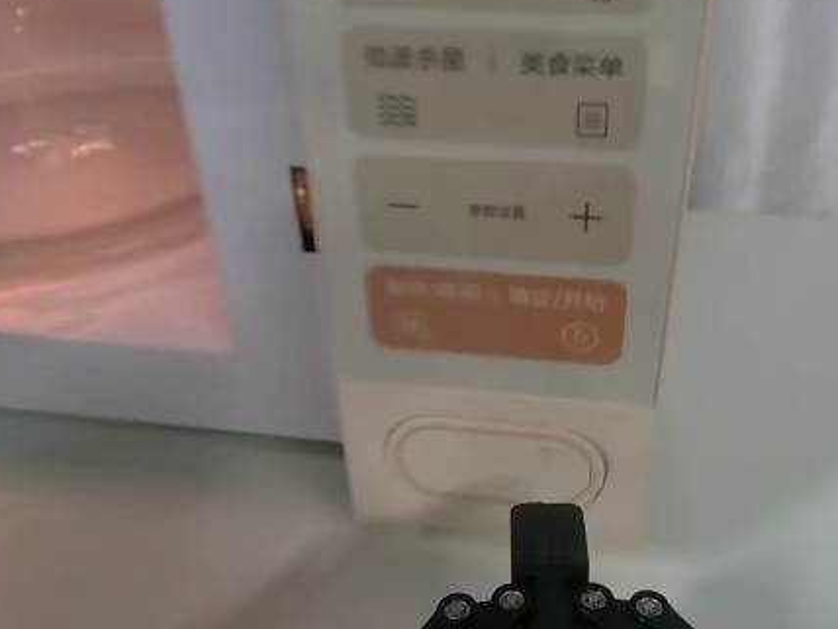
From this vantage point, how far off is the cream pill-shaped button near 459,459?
201 mm or so.
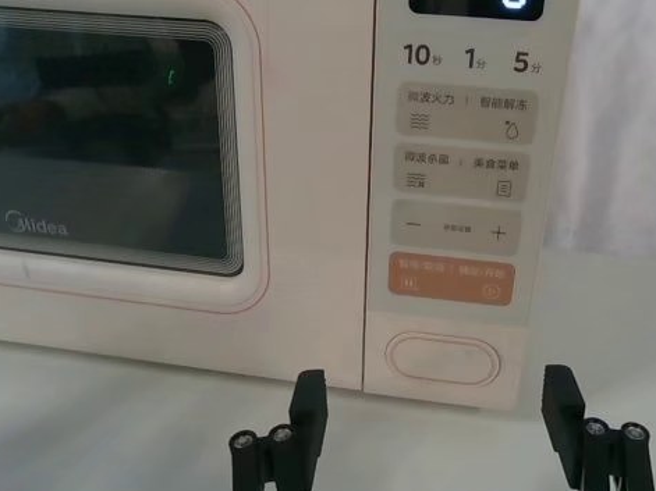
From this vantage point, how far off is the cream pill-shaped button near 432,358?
276 mm or so.
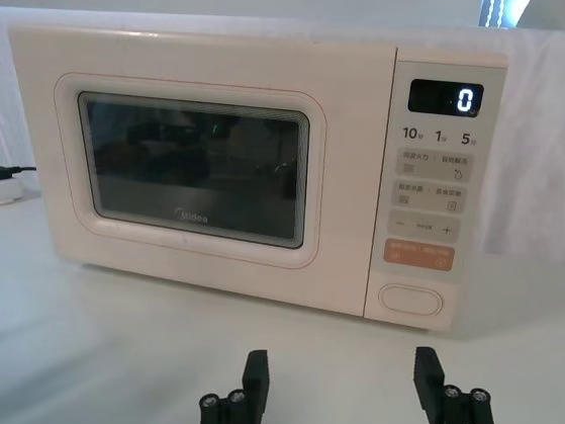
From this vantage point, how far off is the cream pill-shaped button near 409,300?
361 mm or so.
